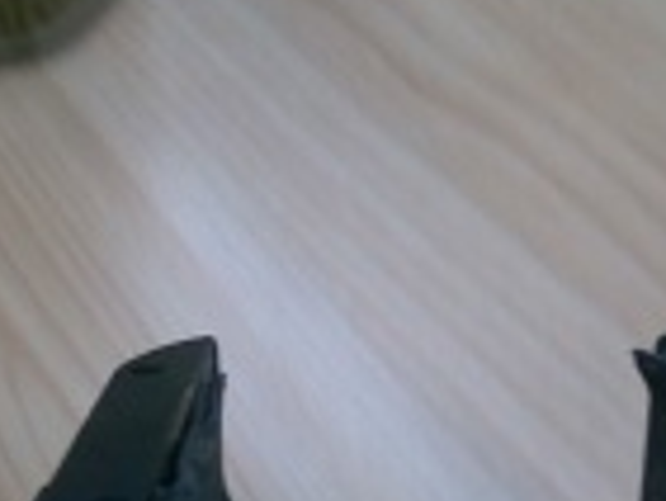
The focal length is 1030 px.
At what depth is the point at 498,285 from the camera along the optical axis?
0.21 metres

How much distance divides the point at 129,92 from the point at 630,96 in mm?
117

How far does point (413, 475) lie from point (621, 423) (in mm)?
43

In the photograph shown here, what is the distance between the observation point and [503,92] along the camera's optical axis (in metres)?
0.24

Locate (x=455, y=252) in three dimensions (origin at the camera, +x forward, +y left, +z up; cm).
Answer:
(21.0, -2.5, -0.1)

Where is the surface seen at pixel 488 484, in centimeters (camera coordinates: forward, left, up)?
(17.8, -2.8, -4.1)

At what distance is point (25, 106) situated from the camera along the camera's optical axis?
8.52 inches

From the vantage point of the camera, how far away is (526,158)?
0.756ft

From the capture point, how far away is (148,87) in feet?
0.74

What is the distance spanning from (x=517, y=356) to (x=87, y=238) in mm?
85

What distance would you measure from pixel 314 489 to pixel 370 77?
10.4 centimetres

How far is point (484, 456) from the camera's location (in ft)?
0.60

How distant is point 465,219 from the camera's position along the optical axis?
0.22 m

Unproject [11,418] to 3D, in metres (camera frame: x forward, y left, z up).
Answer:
(0.172, 0.054, -0.028)

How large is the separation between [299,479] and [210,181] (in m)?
0.07

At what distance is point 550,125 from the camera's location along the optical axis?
0.24m

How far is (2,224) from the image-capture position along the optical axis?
0.645 ft
